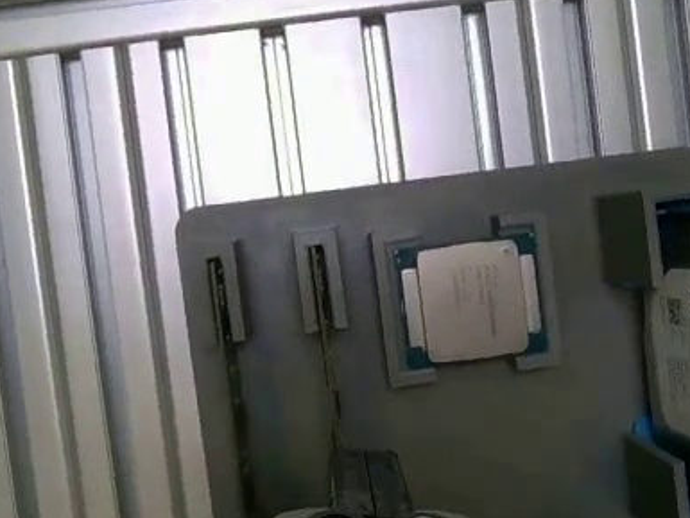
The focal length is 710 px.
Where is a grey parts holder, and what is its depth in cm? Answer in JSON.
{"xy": [504, 445], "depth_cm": 27.1}
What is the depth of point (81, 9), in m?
0.28
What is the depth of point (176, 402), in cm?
27.9
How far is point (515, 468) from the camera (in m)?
0.27
